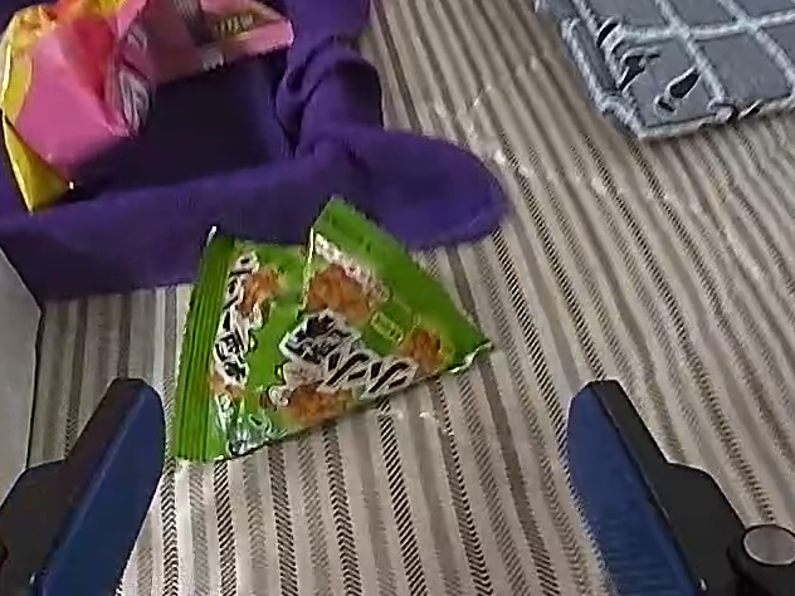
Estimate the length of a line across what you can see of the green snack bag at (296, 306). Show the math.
Actual size ≈ 5.1 cm
Edge pixels: (274, 245), (337, 417)
Size in pixels = √((337 − 274)² + (417 − 245)²) = 183 px
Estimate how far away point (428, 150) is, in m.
0.257
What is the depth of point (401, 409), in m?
0.215
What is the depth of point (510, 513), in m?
0.190
